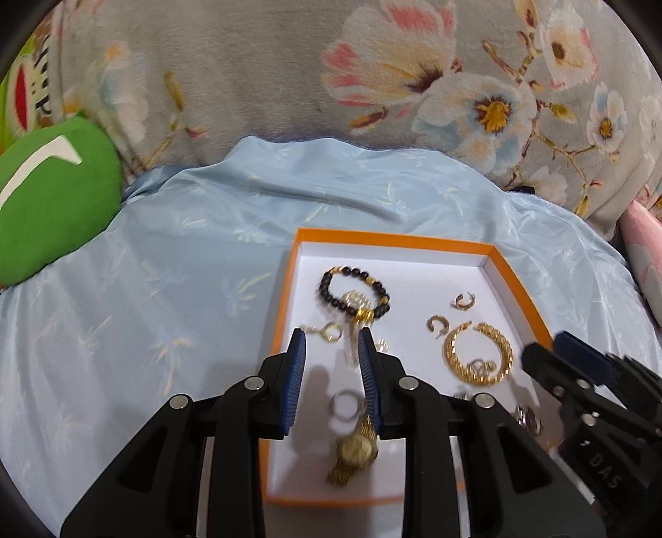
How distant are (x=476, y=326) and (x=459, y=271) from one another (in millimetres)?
71

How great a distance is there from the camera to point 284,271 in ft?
0.74

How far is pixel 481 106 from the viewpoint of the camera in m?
0.27

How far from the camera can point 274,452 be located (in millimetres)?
110

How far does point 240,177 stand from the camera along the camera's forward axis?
11.55 inches

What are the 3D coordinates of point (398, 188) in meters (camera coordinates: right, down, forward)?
(0.083, -0.099, 0.294)

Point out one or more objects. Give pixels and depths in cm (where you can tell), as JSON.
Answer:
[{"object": "green cushion", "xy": [50, 199]}, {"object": "blue cloth", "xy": [166, 269], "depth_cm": 20.2}, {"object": "grey floral blanket", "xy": [290, 83], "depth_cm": 27.0}, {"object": "orange tray", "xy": [393, 239], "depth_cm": 23.0}, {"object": "silver ring", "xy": [346, 406]}, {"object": "gold chain bangle", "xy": [478, 354]}]

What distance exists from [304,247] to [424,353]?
0.14 m

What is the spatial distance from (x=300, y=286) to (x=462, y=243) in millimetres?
162

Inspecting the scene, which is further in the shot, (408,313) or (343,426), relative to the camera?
(408,313)

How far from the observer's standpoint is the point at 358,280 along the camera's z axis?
22.0 centimetres

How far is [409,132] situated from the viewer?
326 mm

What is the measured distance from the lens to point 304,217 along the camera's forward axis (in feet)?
0.93

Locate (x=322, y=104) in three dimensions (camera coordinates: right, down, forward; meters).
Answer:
(-0.012, -0.224, 0.297)

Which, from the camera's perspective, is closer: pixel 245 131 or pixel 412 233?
pixel 412 233

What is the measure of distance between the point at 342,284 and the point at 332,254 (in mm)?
35

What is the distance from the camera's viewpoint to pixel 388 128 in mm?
322

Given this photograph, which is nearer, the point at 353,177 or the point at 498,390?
the point at 498,390
